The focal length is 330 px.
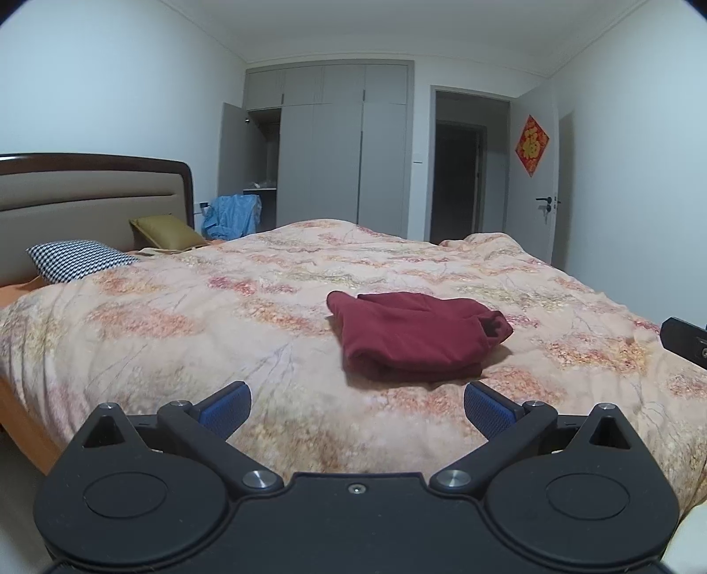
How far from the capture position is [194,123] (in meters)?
2.27

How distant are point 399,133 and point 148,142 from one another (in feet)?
7.36

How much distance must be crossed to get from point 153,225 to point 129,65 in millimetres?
1231

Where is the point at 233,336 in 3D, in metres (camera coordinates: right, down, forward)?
(-0.189, 0.048, 0.477)

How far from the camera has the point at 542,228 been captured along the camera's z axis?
233.4 cm

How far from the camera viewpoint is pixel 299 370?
408mm

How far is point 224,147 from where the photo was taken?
2807 mm

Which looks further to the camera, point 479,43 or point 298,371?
point 479,43

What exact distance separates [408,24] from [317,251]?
2677mm

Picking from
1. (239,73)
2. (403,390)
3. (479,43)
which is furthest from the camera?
(239,73)

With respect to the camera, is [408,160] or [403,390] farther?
[408,160]

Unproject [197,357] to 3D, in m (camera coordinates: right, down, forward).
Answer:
(-0.215, 0.071, 0.406)

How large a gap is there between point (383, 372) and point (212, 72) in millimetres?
3241

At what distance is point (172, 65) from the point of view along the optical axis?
1.77 metres

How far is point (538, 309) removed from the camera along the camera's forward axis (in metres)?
0.71

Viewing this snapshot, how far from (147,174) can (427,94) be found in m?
2.60

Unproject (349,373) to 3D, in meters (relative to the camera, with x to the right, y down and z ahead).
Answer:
(-0.010, 0.087, 0.413)

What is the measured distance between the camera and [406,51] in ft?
8.52

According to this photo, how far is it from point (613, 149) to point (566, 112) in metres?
0.85

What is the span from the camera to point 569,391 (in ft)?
1.24

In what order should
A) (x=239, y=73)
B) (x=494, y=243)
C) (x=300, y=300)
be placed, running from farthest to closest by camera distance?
(x=239, y=73) > (x=494, y=243) > (x=300, y=300)

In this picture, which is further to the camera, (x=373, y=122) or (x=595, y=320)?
(x=373, y=122)

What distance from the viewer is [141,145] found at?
1750 millimetres
